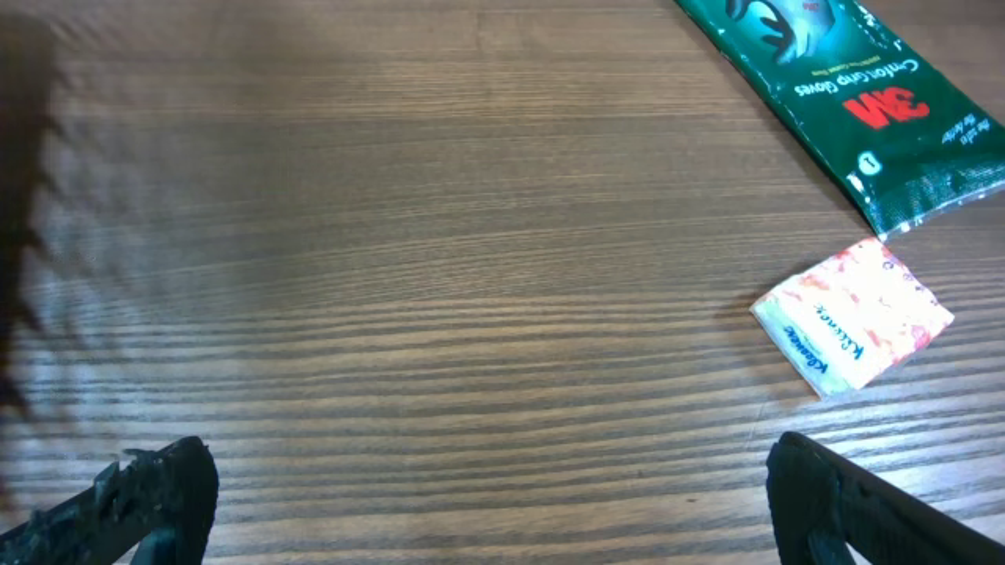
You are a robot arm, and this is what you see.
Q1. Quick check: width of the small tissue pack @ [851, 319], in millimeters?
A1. It's about 54 mm across.

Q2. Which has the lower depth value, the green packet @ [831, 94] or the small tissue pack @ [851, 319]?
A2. That would be the small tissue pack.

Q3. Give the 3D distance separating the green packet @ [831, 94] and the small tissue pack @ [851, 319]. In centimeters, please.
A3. Around 18.4 cm.

